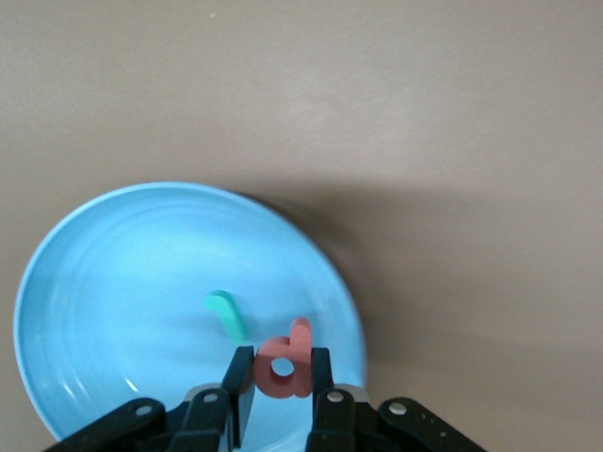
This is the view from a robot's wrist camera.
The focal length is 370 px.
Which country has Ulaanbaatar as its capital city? Ulaanbaatar is the capital of Mongolia.
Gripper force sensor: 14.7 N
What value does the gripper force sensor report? 14.7 N
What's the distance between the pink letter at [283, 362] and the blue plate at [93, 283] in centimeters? 13.1
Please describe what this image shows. A black robotic gripper holds a reddish-pink piece with a round hole above a blue plate, on which a curved teal piece is also visible, against a plain beige surface.
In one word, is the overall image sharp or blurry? Blurry
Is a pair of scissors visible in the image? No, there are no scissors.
